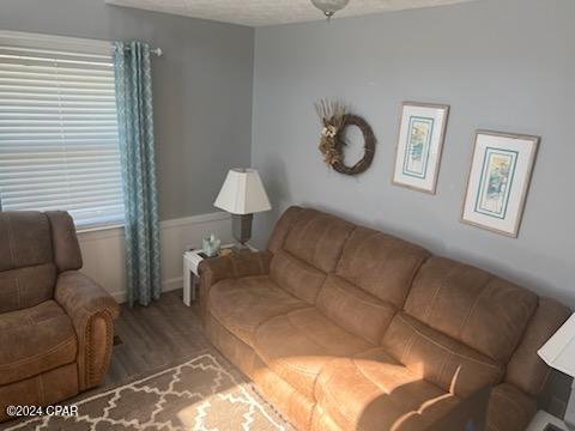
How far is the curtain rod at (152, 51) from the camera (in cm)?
321.5
